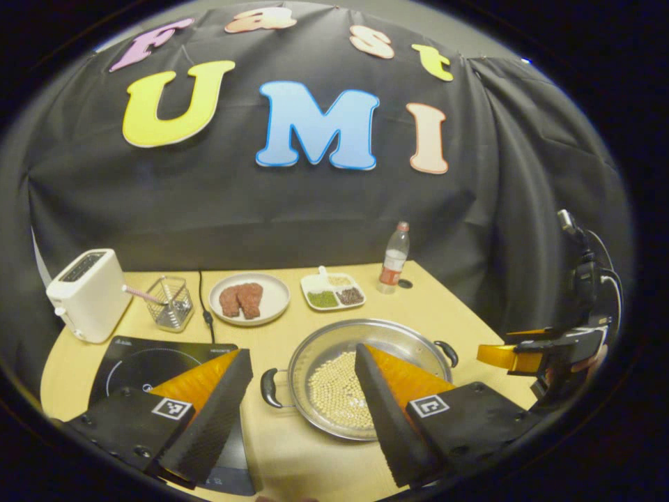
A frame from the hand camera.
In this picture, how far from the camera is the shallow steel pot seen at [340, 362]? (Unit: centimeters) 40.2 cm
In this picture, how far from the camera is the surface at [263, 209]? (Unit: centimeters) 64.8 cm
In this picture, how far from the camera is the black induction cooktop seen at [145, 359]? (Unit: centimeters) 26.6 cm
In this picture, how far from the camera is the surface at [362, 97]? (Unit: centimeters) 57.7 cm
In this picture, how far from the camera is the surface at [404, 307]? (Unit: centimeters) 63.5 cm
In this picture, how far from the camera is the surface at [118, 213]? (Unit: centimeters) 45.2 cm
